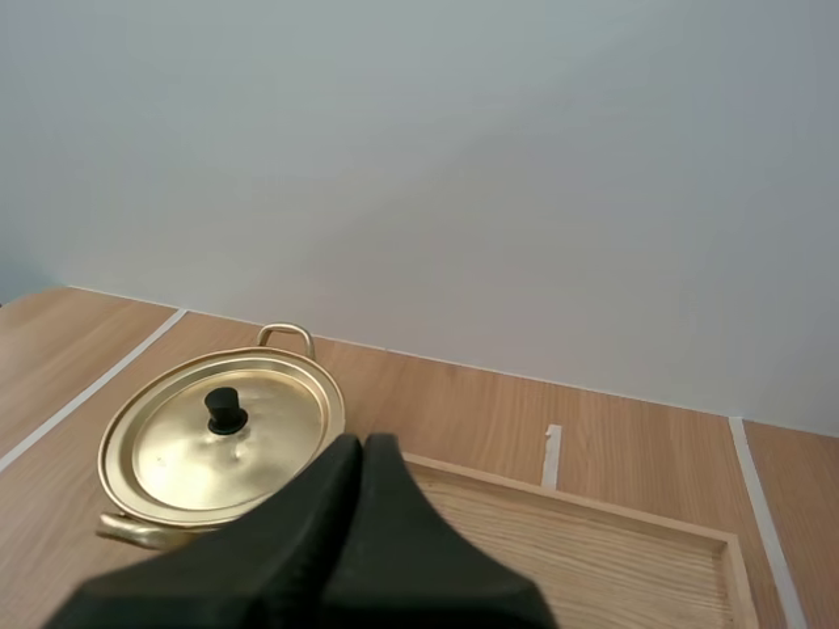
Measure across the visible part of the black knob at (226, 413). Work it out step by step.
Actual size ~ 3.4 cm
Edge pixels: (222, 387), (230, 435)
Size in pixels = sqrt((230 - 222)**2 + (435 - 387)**2) = 49 px
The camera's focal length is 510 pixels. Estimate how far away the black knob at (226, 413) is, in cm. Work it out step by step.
Depth = focal length * actual size / size in pixels = 510 * 3.4 / 49 = 35.4 cm
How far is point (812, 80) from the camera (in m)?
0.321
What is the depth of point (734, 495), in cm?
40.6
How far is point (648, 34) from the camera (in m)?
0.331
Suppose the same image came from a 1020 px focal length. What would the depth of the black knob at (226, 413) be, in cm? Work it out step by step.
Depth = focal length * actual size / size in pixels = 1020 * 3.4 / 49 = 70.8 cm
